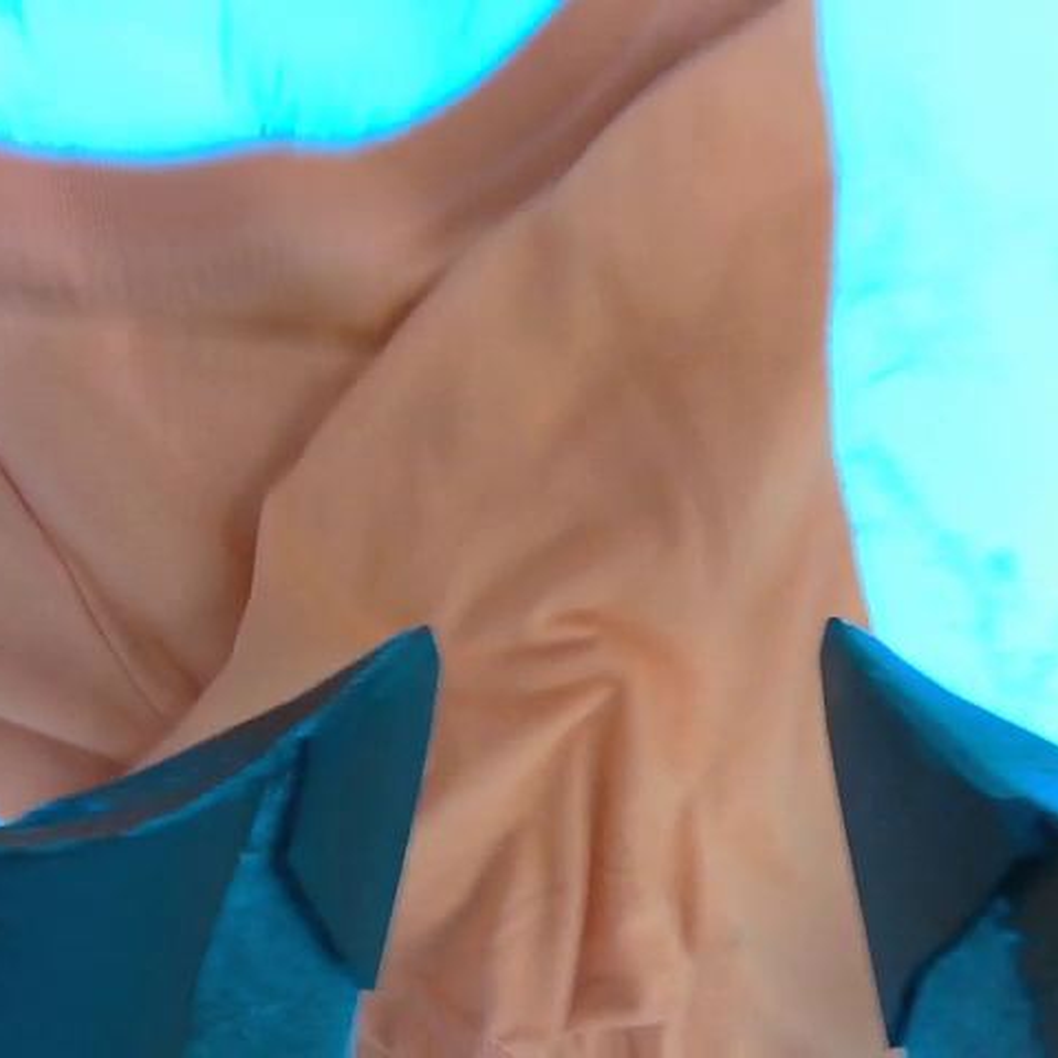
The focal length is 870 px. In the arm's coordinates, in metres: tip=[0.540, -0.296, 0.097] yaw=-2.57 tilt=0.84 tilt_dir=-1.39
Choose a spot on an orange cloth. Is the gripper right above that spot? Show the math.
Orange cloth: at (477, 375)
Going straight down, the gripper lands at: (517, 577)
Gap right in the picture: about -0.010 m
Gap up in the picture: about 0.048 m
Picture right, in the arm's axes = (cos(yaw), sin(yaw)) = (cos(-2.57), sin(-2.57)) = (-0.841, -0.541)
Picture up, in the arm's axes = (-sin(yaw), cos(yaw)) = (0.541, -0.841)
Move = gap right * picture right + gap up * picture up = -0.010 * (-0.841, -0.541) + 0.048 * (0.541, -0.841) = (0.034, -0.035) m
New position = tip + move = (0.540, -0.296) + (0.034, -0.035) = (0.574, -0.331) m
Length of the move = sqrt(0.034^2 + (-0.035)^2) = 0.049 m
Lined up (within 0.02 m)? 0.049 >= 0.02, so no
